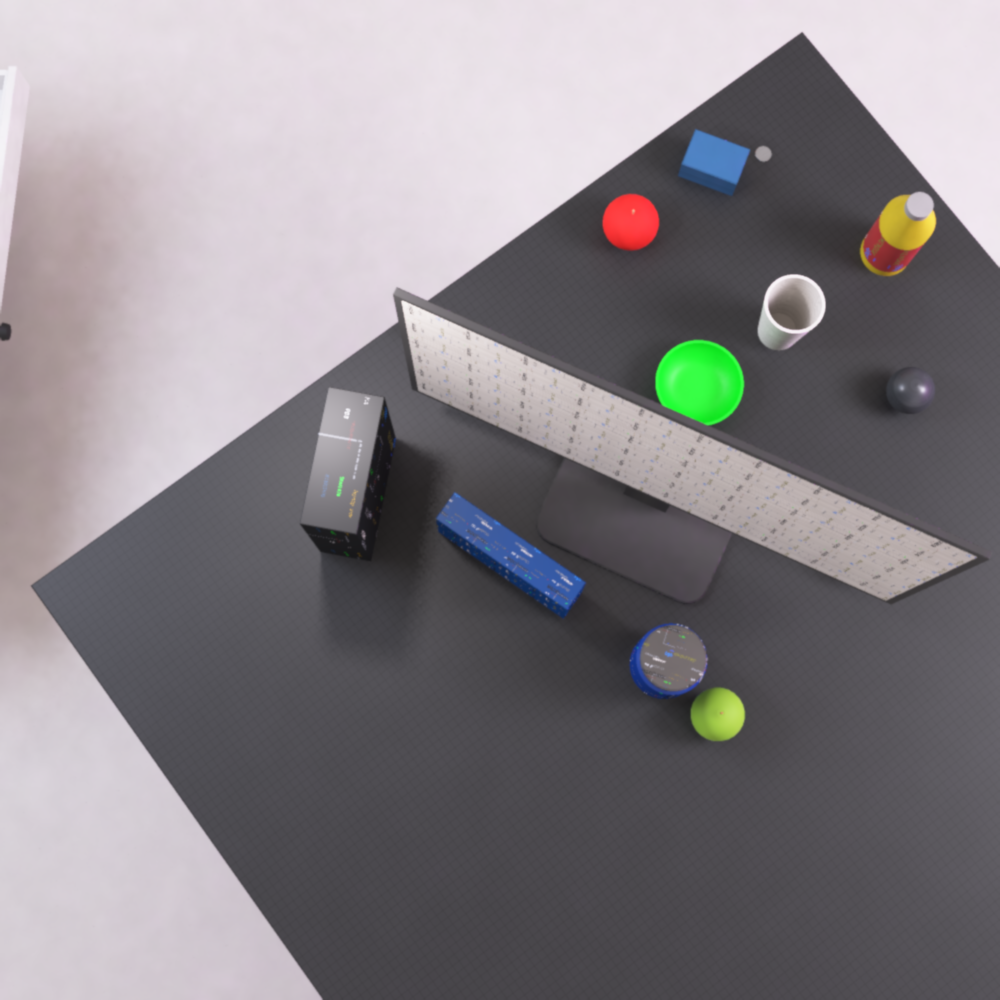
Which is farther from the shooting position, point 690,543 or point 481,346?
point 690,543

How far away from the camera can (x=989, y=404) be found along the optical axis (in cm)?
197.4

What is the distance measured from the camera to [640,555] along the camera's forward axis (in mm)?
1929

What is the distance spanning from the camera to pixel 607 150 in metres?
2.875

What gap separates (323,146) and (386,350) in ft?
3.318

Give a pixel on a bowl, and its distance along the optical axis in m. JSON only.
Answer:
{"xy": [700, 381], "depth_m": 1.973}

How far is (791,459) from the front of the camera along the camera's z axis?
77.19 inches

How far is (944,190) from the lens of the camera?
2865mm

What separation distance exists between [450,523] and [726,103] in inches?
25.81

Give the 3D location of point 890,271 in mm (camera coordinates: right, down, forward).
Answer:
(477, -279, 1984)

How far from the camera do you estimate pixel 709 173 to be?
1980mm

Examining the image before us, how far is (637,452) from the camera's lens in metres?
1.664

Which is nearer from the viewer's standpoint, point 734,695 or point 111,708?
point 734,695

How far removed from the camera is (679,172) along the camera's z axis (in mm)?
2009

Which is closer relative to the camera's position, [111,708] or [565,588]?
[565,588]

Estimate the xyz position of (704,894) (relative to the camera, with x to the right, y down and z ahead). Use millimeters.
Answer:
(236, 455, 1871)

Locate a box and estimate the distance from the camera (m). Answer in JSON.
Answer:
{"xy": [509, 555], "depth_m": 1.838}

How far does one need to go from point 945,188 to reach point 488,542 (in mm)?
1431

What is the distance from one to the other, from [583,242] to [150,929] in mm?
1373
